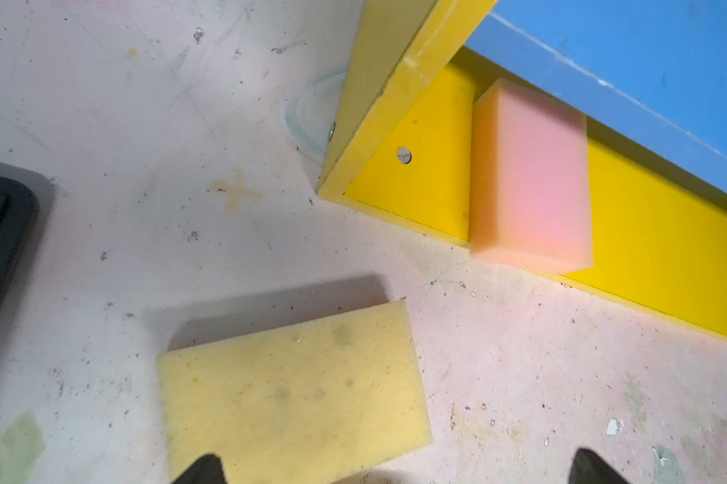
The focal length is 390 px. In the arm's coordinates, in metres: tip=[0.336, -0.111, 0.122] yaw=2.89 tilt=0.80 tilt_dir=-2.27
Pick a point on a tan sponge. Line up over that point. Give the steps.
Tan sponge: pixel (292, 393)
Spot straight below the gripper: (306, 413)
Offset right in the image ≈ -0.007 m
Offset up in the image ≈ 0.007 m
Image right, in the arm's axes = (cos(yaw), sin(yaw)) = (cos(2.89), sin(2.89)) = (-0.969, 0.249)
Image up, in the arm's axes = (-sin(yaw), cos(yaw)) = (-0.249, -0.969)
Move = offset right × image right + offset up × image up = -0.007 × (-0.969, 0.249) + 0.007 × (-0.249, -0.969) = (0.005, -0.009) m
Goal = tip + move = (0.336, -0.111) + (0.005, -0.009) = (0.341, -0.120) m
Distance to move = √(0.005² + (-0.009)²) = 0.010 m
Lined up already (within 0.02 m)? 0.010 < 0.02, so yes
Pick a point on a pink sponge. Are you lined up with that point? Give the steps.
Pink sponge: pixel (530, 179)
Spot straight below the gripper: (306, 413)
Offset right in the image ≈ 0.118 m
Offset up in the image ≈ 0.114 m
Image right, in the arm's axes = (cos(yaw), sin(yaw)) = (cos(2.89), sin(2.89)) = (-0.969, 0.249)
Image up, in the arm's axes = (-sin(yaw), cos(yaw)) = (-0.249, -0.969)
Move = offset right × image right + offset up × image up = 0.118 × (-0.969, 0.249) + 0.114 × (-0.249, -0.969) = (-0.143, -0.081) m
Goal = tip + move = (0.336, -0.111) + (-0.143, -0.081) = (0.193, -0.192) m
Distance to move = √((-0.143)² + (-0.081)²) = 0.164 m
Lined up (within 0.02 m)? 0.164 ≥ 0.02, so no
